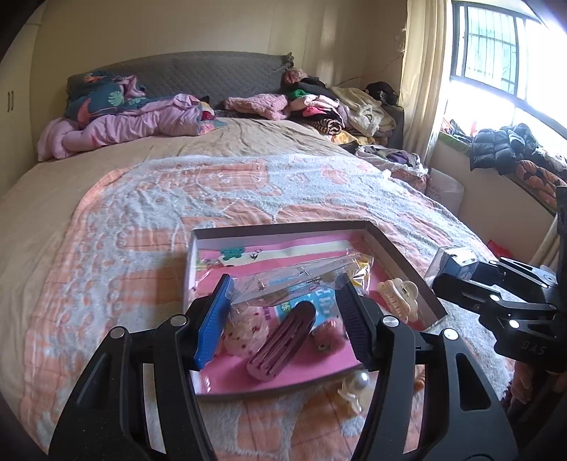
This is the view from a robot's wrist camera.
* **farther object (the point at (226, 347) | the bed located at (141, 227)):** the bed located at (141, 227)
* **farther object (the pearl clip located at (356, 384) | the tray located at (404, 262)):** the tray
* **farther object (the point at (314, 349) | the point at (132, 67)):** the point at (132, 67)
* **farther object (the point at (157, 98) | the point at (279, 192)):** the point at (157, 98)
